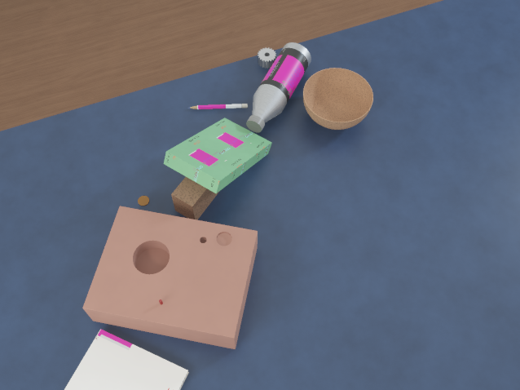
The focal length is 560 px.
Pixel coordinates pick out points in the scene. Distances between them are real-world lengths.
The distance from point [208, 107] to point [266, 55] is 0.16 metres.
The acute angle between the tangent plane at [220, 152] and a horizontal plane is 29 degrees.
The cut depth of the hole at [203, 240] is 0.01 metres.
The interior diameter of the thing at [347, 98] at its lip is 0.12 metres.
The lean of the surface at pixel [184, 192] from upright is 90 degrees.
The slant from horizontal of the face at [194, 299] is 0 degrees.
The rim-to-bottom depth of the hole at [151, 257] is 0.03 metres.
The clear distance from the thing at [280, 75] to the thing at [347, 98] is 0.02 metres.
